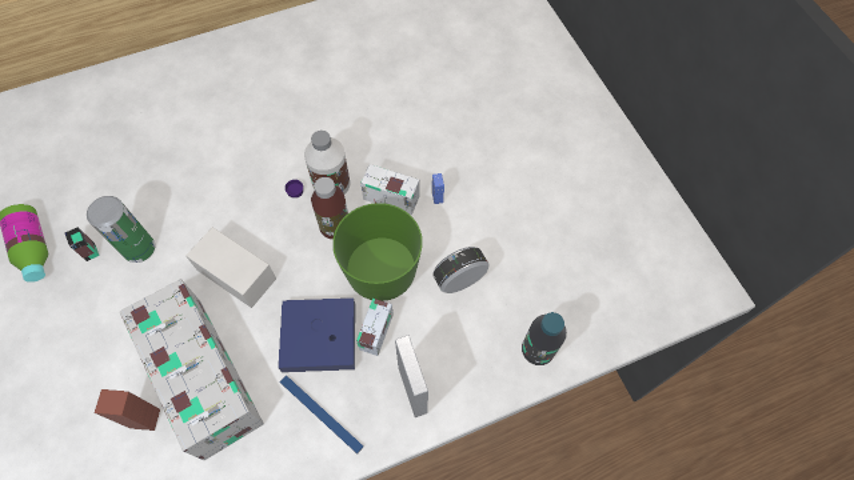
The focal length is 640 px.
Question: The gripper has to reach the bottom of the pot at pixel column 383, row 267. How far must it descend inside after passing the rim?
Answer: about 9.6cm

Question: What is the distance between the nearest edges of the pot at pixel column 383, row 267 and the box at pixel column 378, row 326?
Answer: about 0.8cm

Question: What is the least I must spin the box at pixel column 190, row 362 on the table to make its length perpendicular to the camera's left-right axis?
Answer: about 34 deg

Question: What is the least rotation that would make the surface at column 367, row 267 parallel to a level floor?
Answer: about 0 deg

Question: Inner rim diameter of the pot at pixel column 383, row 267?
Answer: about 12.9cm

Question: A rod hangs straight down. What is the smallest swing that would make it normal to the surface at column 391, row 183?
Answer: about 1 deg

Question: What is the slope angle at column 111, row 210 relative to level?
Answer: about 2 deg

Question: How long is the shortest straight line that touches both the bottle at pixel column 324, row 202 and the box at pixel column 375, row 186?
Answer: about 4.1cm

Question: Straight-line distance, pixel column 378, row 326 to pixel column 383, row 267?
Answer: about 12.5cm

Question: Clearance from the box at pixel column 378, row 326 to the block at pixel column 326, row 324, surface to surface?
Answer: about 0.6cm

